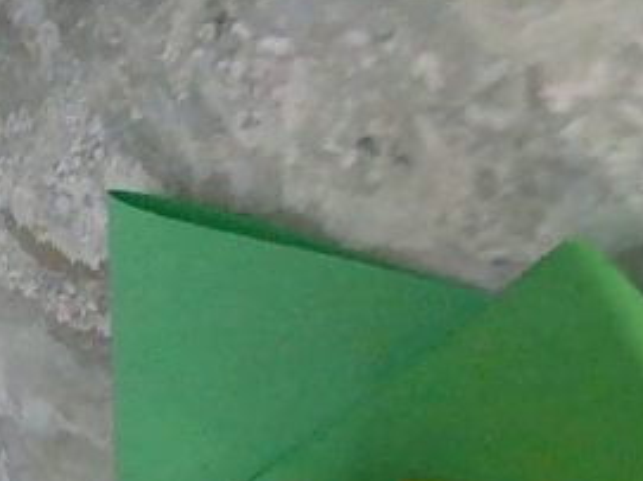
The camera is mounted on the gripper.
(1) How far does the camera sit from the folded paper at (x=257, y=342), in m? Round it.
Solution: 0.10 m
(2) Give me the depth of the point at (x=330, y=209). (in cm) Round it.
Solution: 9 cm
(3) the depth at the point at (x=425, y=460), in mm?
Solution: 90 mm
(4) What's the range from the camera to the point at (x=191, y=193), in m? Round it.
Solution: 0.11 m
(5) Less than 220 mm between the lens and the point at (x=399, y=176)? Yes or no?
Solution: yes
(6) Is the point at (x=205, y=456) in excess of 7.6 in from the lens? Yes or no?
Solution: no
